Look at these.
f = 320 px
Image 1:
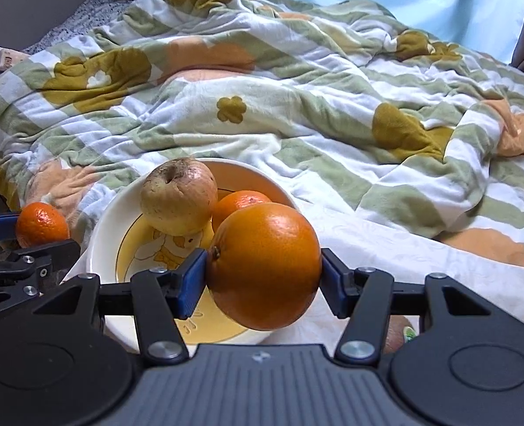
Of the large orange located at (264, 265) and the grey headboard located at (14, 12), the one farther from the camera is the grey headboard.
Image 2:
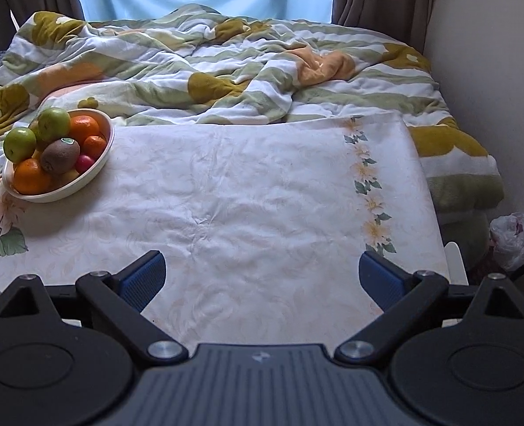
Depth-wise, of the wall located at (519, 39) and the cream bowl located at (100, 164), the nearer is the cream bowl.
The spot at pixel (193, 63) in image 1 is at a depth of 750 mm.
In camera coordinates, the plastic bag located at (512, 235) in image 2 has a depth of 646 mm.
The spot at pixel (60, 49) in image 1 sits 739 mm from the camera.
